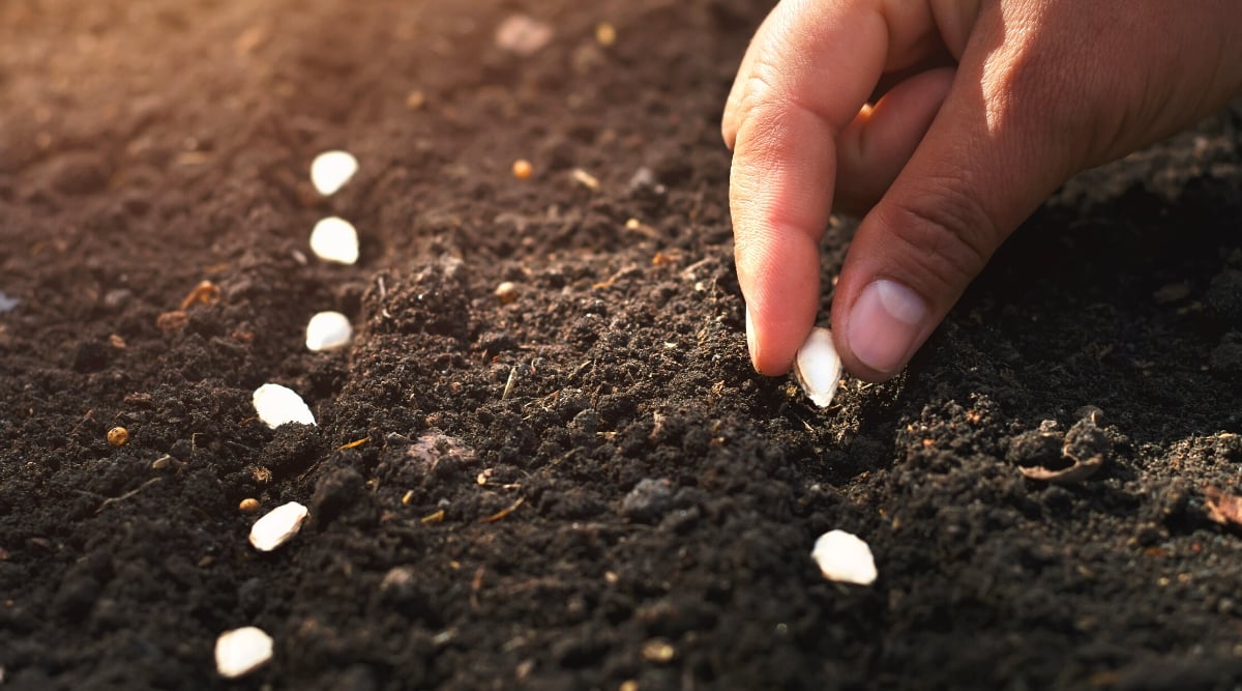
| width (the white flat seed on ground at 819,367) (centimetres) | 0.8 |
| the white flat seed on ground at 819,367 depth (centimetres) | 22.2 |
